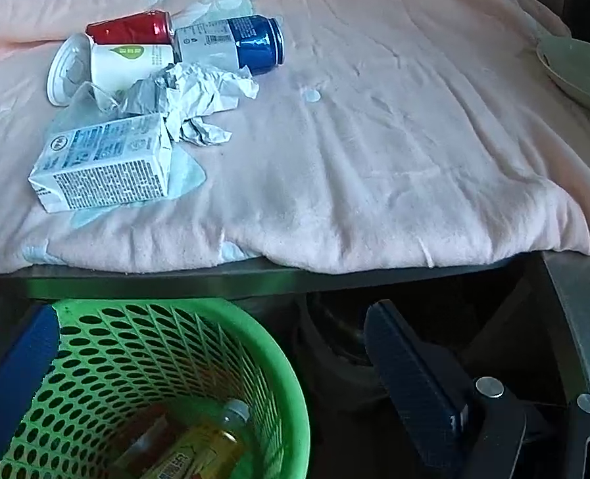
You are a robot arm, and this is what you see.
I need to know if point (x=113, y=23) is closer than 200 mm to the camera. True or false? False
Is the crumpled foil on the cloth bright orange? No, it's silver.
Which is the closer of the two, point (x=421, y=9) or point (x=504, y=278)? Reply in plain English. That would be point (x=504, y=278).
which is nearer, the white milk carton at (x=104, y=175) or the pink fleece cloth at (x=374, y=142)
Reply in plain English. The white milk carton.
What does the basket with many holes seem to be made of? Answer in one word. Plastic
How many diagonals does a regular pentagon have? A regular pentagon has five diagonals.
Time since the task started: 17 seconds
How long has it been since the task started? 17 seconds
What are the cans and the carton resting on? They are resting on a pale pink cloth spread over a table.
